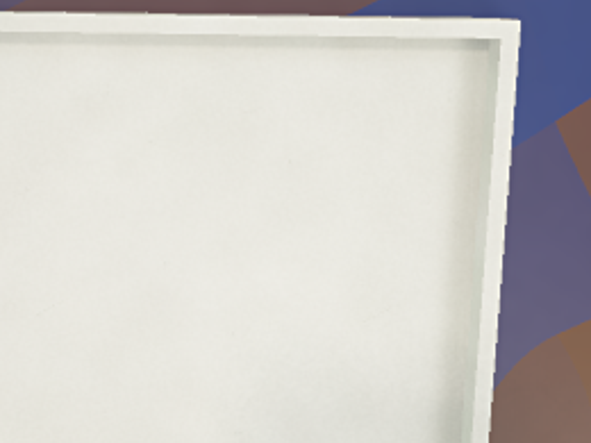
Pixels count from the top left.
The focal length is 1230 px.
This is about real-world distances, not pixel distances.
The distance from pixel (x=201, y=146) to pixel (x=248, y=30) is 1 inch.
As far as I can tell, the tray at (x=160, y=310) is 9 inches from the camera.
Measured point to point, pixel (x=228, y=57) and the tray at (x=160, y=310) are 2 inches apart.
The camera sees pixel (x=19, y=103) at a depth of 9 inches.
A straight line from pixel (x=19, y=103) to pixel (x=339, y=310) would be 3 inches long.
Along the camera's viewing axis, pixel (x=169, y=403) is 10 inches out.
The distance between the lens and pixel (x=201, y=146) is 9 inches.
